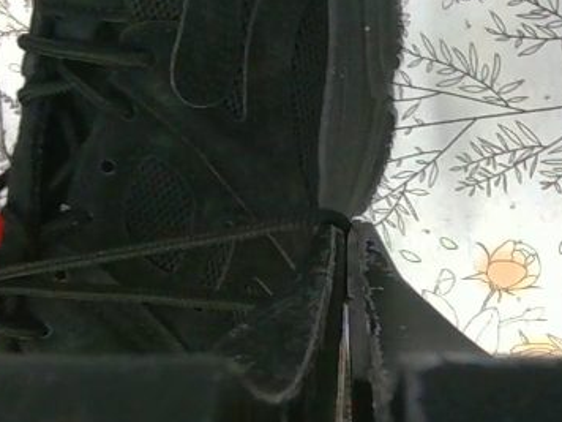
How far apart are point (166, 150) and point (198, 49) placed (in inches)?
1.10

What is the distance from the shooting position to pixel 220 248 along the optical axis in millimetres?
195

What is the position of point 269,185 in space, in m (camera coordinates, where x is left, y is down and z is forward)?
(0.003, -0.007, 0.193)

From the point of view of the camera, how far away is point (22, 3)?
30.0cm

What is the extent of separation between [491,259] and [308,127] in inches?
3.02

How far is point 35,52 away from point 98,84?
0.071 ft

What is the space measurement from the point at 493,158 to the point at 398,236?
0.045 m

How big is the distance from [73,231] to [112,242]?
0.035 ft

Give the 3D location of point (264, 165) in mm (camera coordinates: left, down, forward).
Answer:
(4, -13, 191)

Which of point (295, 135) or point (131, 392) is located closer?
point (131, 392)

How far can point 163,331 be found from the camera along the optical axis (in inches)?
8.02

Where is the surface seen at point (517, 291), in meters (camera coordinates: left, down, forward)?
(-0.077, 0.026, 0.218)

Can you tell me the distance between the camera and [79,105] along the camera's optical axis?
0.187m

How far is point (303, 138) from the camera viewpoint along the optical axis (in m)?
0.194

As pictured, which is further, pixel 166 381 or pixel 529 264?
pixel 529 264

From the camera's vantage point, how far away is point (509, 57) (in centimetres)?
19.3

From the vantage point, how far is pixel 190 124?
18.2 centimetres

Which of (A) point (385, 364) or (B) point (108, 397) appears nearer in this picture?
(B) point (108, 397)

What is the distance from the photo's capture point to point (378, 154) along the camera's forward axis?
8.70 inches

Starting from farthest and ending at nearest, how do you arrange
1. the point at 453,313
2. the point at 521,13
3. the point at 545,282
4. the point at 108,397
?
the point at 453,313, the point at 545,282, the point at 521,13, the point at 108,397

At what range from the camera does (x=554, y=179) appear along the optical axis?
7.79 inches

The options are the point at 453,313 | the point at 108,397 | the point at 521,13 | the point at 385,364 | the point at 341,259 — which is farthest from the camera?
the point at 453,313
